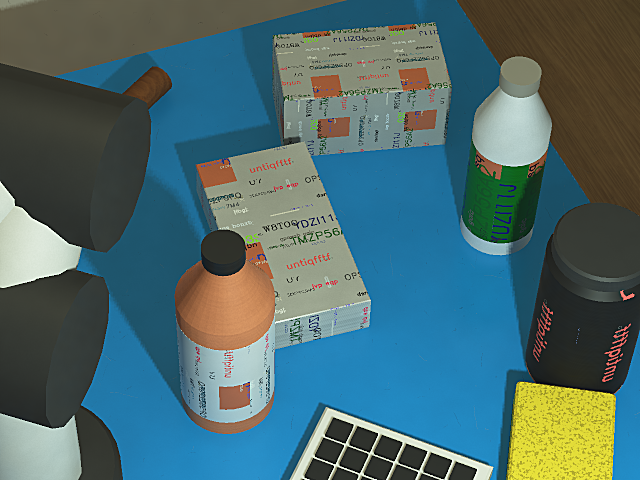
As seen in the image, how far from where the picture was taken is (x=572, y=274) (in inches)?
46.41

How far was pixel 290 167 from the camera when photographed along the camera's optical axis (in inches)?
54.45

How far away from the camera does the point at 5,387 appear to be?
102.9 centimetres

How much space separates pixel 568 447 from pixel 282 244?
0.897 feet

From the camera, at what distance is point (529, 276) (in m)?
1.361

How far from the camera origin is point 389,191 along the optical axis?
1.415m

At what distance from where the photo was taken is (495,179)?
4.290 ft

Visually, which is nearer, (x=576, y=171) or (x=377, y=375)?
(x=377, y=375)

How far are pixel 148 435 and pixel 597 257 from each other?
13.82 inches

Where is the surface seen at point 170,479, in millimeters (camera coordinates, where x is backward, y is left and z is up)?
(-1234, 107, -172)

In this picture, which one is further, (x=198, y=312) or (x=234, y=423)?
(x=234, y=423)

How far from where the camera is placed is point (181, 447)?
49.29 inches

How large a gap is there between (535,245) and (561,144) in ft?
4.212

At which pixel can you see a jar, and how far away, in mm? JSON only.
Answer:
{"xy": [587, 300], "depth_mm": 1184}

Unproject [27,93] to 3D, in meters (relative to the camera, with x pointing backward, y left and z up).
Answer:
(-1.032, 0.176, 0.088)

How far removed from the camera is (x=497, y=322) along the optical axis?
4.368 feet

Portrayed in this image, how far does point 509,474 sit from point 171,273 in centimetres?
32.1
